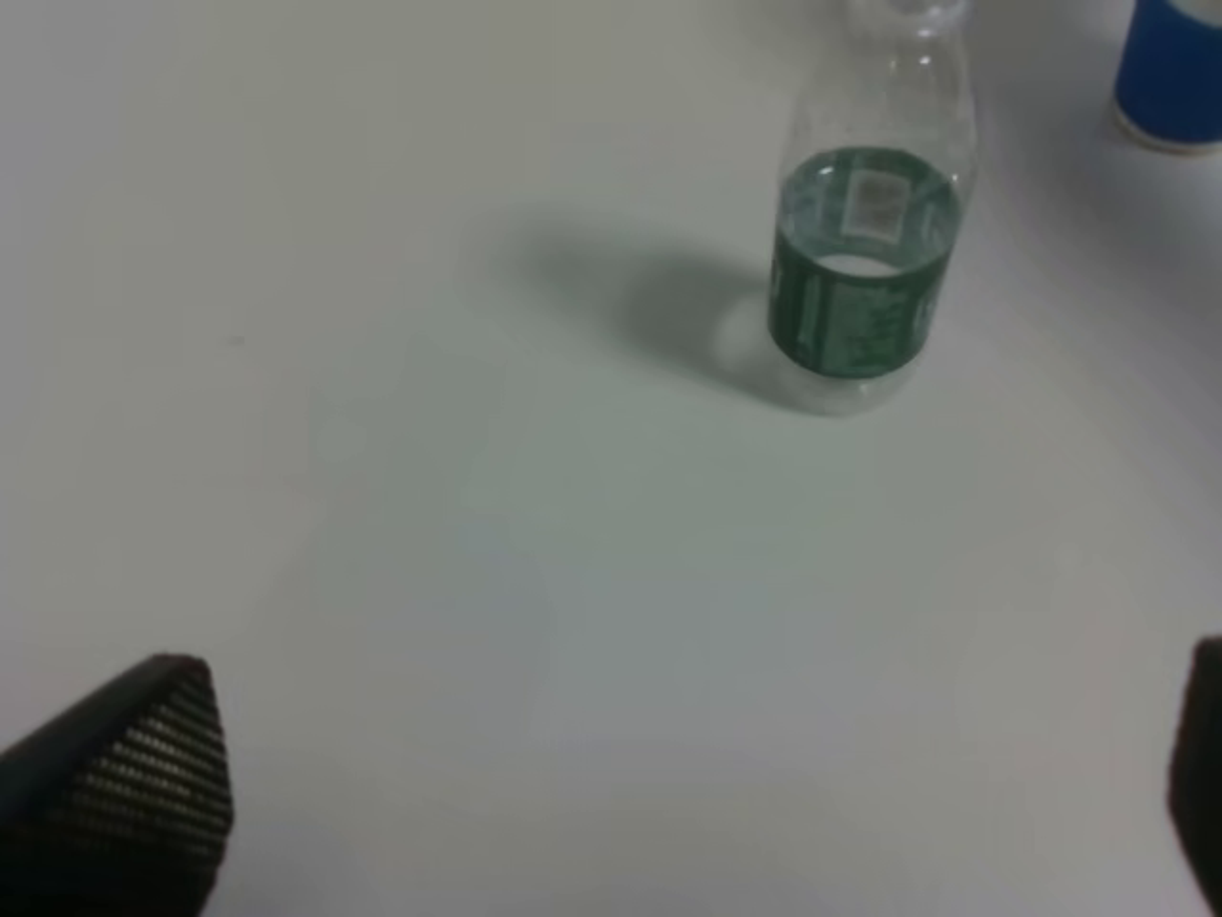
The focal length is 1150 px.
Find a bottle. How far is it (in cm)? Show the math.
Position in the image: (881, 157)
Edge pixels: (781, 194), (963, 214)
Span in pixels = √((963 - 781)² + (214 - 194)²) = 183 px
Physical span ≈ 5.6 cm
Distance = focal length · physical span / span in pixels = 1150 · 5.6 / 183 = 35.2 cm
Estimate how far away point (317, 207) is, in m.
0.487
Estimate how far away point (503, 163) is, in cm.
50.1
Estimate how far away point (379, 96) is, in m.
0.530
